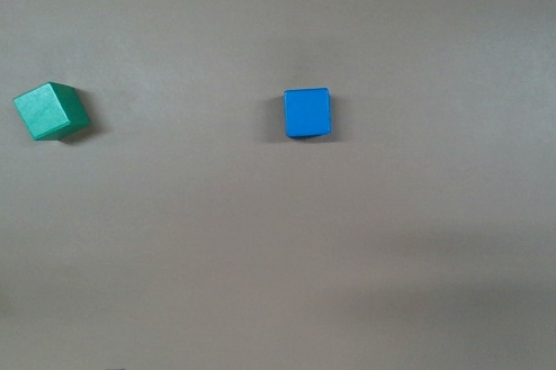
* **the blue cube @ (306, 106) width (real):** 0.048 m
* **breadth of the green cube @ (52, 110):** 0.064 m
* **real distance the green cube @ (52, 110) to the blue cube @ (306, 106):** 0.280 m
